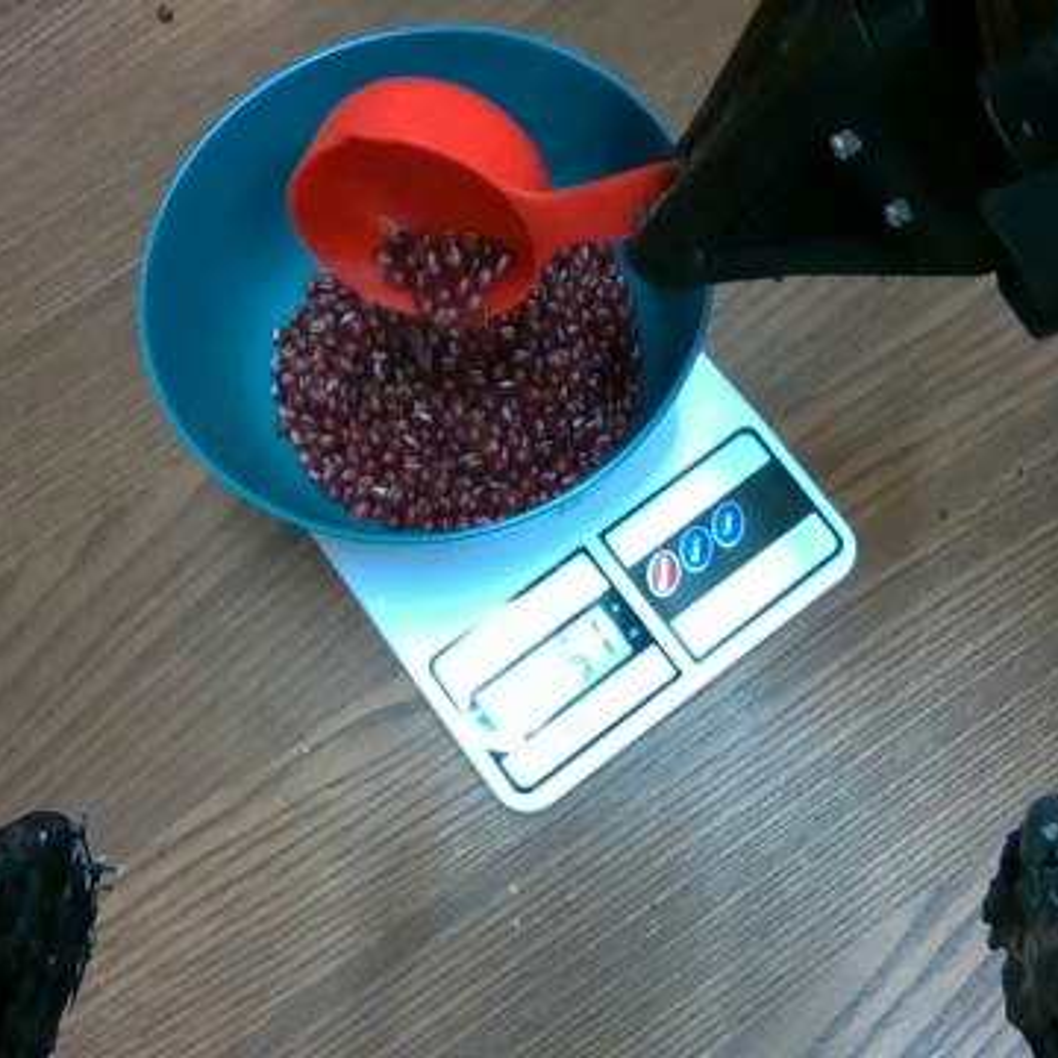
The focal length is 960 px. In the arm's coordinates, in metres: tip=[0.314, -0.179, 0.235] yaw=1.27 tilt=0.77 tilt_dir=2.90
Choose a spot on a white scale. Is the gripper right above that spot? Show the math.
White scale: at (612, 648)
Going straight down, the gripper lands at: (592, 849)
Error right in the picture: about 0.007 m
Error up in the picture: about 0.066 m
Picture right, in the arm's axes = (cos(yaw), sin(yaw)) = (cos(1.27), sin(1.27)) = (0.296, 0.955)
Picture up, in the arm's axes = (-sin(yaw), cos(yaw)) = (-0.955, 0.296)
Move = error right * picture right + error up * picture up = 0.007 * (0.296, 0.955) + 0.066 * (-0.955, 0.296) = (-0.061, 0.026) m
Goal = tip + move = (0.314, -0.179) + (-0.061, 0.026) = (0.253, -0.153) m
Distance to move = sqrt((-0.061)^2 + 0.026^2) = 0.066 m
Lined up (within 0.02 m)? 0.066 >= 0.02, so no
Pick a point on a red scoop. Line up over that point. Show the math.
Red scoop: at (421, 207)
Going straight down, the gripper lands at: (592, 849)
Error right in the picture: about -0.040 m
Error up in the picture: about 0.154 m
Picture right, in the arm's axes = (cos(yaw), sin(yaw)) = (cos(1.27), sin(1.27)) = (0.296, 0.955)
Picture up, in the arm's axes = (-sin(yaw), cos(yaw)) = (-0.955, 0.296)
Move = error right * picture right + error up * picture up = -0.040 * (0.296, 0.955) + 0.154 * (-0.955, 0.296) = (-0.159, 0.007) m
Goal = tip + move = (0.314, -0.179) + (-0.159, 0.007) = (0.155, -0.172) m
Distance to move = sqrt((-0.159)^2 + 0.007^2) = 0.159 m
Already lined up (within 0.02 m)? 0.159 >= 0.02, so no
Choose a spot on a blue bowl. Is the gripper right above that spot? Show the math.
Blue bowl: at (201, 295)
Going straight down, the gripper lands at: (592, 849)
Error right in the picture: about -0.123 m
Error up in the picture: about 0.166 m
Picture right, in the arm's axes = (cos(yaw), sin(yaw)) = (cos(1.27), sin(1.27)) = (0.296, 0.955)
Picture up, in the arm's axes = (-sin(yaw), cos(yaw)) = (-0.955, 0.296)
Move = error right * picture right + error up * picture up = -0.123 * (0.296, 0.955) + 0.166 * (-0.955, 0.296) = (-0.195, -0.068) m
Goal = tip + move = (0.314, -0.179) + (-0.195, -0.068) = (0.119, -0.247) m
Distance to move = sqrt((-0.195)^2 + (-0.068)^2) = 0.207 m
Lined up (within 0.02 m)? 0.207 >= 0.02, so no
